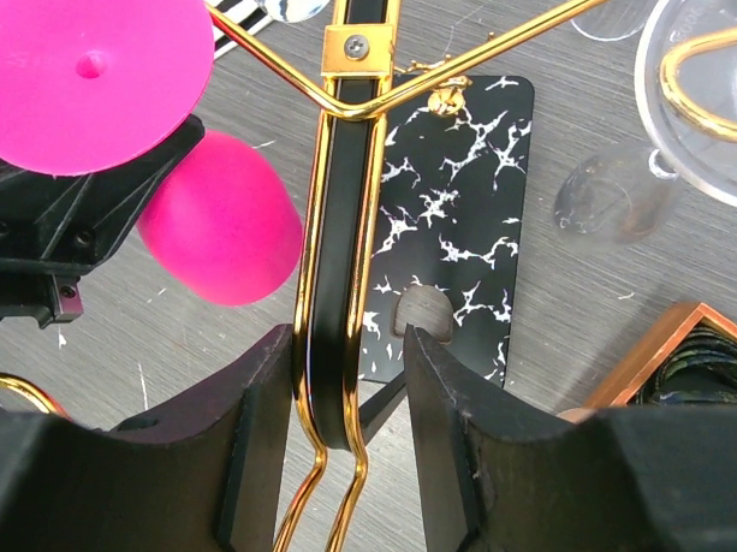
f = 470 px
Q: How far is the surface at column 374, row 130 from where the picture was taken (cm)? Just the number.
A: 13.5
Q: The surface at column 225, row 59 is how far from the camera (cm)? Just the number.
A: 46.2
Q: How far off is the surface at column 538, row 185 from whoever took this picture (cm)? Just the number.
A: 39.3
